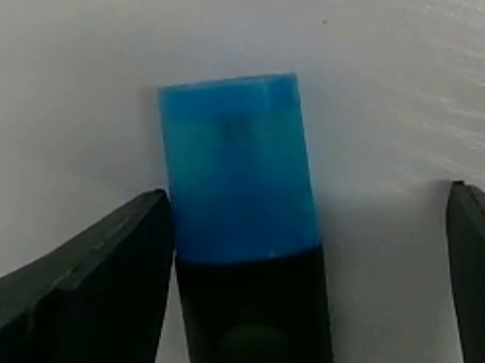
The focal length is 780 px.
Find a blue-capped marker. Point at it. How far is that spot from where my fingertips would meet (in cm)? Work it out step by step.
Where the fingertips would meet: at (308, 206), depth ~ 14.9 cm
Blue-capped marker: at (242, 199), depth ~ 13.1 cm
Forward = object depth - fingertip depth = 13.1 - 14.9 = -1.8 cm
Right of the fingertips ~ -1.0 cm
Down from the fingertips ~ -0.4 cm
Distance = sqrt(forward**2 + right**2 + down**2) = sqrt((-1.8)**2 + (-1.0)**2 + (-0.4)**2) = 2.1 cm
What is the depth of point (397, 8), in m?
0.15
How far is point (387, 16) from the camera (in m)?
0.15
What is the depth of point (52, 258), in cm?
10.6
